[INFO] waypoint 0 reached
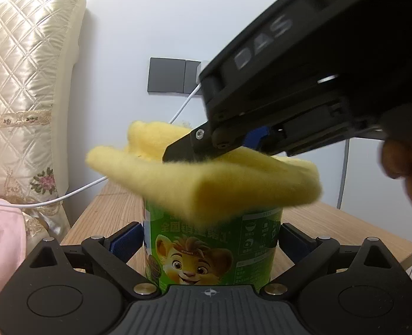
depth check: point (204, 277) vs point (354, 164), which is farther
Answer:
point (354, 164)
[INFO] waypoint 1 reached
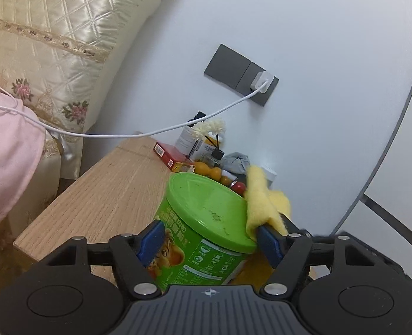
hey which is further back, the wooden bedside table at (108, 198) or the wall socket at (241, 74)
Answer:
wall socket
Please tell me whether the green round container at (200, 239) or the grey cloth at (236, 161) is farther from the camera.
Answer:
grey cloth
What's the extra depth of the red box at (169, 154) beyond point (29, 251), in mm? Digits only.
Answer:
304
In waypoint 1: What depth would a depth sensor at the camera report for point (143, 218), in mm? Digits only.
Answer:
241
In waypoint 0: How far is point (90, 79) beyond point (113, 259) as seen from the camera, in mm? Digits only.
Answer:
364
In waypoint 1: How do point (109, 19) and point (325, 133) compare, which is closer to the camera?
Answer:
point (109, 19)
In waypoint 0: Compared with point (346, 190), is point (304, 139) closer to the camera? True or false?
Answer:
true
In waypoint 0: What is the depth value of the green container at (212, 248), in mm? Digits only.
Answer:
103
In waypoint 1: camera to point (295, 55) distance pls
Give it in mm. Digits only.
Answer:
481
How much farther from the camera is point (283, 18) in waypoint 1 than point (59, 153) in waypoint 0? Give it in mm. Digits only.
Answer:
63
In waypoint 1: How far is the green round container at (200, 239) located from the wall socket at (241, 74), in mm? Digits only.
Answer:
457
